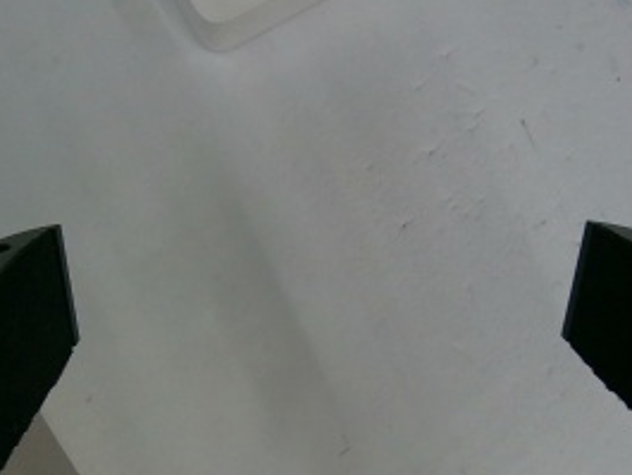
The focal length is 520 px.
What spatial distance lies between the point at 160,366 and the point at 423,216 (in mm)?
126

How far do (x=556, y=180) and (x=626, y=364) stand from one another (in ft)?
0.528

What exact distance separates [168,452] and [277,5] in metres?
0.182

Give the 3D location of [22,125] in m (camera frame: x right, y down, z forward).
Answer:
(-0.117, -0.045, 0.197)

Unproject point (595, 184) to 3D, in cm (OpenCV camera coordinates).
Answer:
(12.2, -2.3, 24.1)

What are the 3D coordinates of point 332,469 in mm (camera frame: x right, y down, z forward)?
(7, 98, 219)

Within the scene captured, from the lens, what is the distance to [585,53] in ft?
0.787

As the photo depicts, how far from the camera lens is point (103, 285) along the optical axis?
0.664ft

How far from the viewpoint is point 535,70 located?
0.773 ft

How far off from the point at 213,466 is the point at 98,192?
12.2cm

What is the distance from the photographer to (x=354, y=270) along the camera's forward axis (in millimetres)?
221

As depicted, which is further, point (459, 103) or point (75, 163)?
point (459, 103)

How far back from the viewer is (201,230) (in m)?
0.209

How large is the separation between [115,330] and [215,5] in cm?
13.0

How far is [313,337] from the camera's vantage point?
8.57 inches

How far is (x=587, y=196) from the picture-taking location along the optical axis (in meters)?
0.240

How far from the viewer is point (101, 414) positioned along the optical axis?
0.202 meters

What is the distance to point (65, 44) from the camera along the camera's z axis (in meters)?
0.200

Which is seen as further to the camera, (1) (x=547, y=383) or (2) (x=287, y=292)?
(1) (x=547, y=383)

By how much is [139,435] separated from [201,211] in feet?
0.313
